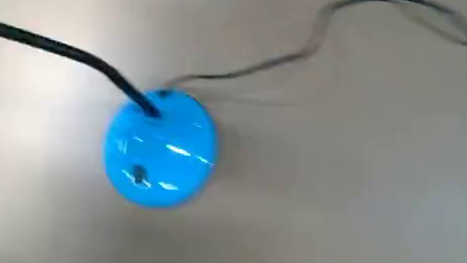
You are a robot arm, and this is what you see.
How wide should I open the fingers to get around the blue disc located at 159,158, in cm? 12.5 cm
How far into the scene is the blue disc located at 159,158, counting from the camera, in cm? 41.8 cm
